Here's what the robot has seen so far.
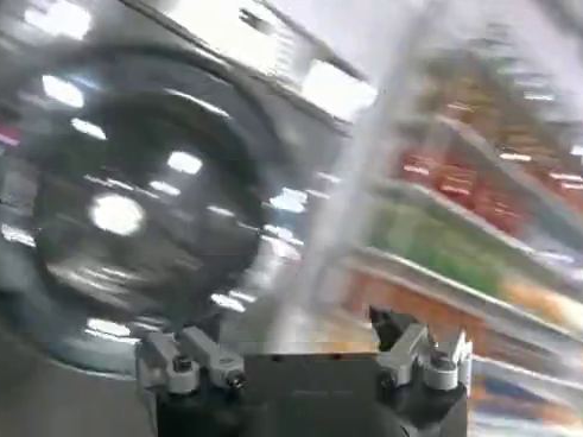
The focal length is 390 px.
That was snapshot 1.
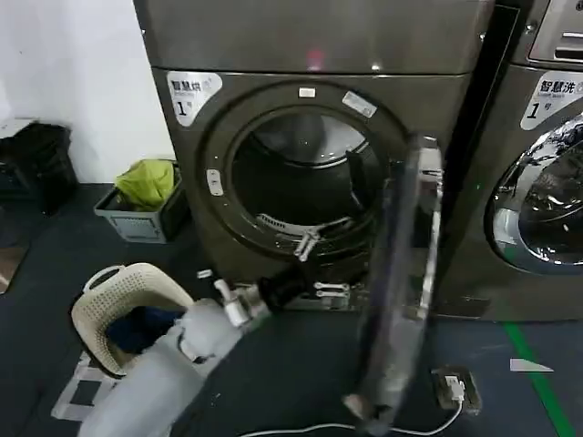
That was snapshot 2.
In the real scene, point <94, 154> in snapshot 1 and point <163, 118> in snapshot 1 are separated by 13.6 centimeters, point to point.
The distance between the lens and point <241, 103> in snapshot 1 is 75.0 centimeters.
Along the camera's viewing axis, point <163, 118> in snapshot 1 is 71.4 centimeters out.
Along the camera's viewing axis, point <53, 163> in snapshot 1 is 63.9 centimeters out.
